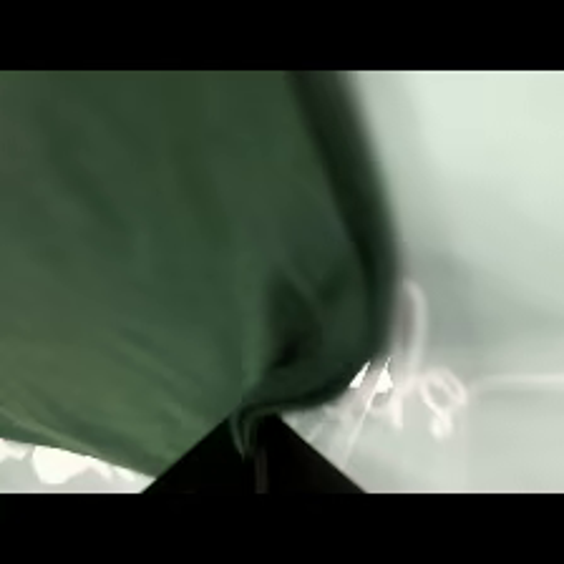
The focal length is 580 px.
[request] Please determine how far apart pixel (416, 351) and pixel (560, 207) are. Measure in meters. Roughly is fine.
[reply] roughly 0.06 m
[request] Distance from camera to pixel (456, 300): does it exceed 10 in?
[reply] no
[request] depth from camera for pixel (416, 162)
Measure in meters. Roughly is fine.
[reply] roughly 0.13 m
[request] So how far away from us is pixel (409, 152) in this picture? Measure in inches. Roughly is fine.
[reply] roughly 5 in
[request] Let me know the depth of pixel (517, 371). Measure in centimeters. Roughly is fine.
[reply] roughly 14 cm
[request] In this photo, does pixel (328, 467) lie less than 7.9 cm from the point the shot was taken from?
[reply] no
